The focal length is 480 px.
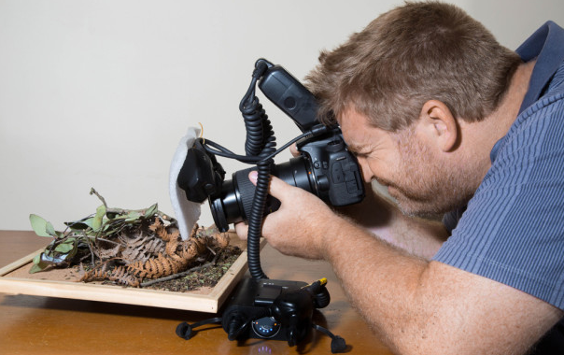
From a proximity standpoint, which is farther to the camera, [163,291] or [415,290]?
[163,291]

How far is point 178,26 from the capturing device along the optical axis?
6.11ft

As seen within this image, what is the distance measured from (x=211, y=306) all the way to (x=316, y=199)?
265 mm

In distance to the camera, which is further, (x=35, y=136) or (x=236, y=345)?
(x=35, y=136)

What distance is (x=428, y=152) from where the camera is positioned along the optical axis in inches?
31.5

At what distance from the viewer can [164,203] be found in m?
2.11

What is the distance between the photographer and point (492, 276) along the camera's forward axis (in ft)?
1.87

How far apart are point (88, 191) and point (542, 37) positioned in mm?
1836

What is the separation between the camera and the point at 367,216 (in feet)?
3.70

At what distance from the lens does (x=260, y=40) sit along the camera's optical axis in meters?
1.86

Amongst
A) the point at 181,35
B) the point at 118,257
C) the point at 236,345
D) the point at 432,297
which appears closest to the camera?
the point at 432,297

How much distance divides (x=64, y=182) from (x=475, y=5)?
1.81m

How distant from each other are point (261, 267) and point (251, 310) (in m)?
0.29

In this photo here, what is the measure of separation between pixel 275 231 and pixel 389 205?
369mm

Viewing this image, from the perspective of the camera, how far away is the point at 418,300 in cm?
63

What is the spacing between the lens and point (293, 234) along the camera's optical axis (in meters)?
0.88

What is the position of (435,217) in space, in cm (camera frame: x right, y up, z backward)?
(41, -11, -129)

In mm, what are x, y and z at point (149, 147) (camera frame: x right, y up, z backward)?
(-554, 127, -2001)

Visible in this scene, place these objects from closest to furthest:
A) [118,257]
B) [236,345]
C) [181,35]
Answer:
[236,345] < [118,257] < [181,35]

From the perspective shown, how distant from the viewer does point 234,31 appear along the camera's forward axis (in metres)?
1.86

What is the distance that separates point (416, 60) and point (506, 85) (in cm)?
16

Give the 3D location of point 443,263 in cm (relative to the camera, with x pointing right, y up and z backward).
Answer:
(21, -11, -61)

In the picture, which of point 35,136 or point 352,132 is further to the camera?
point 35,136
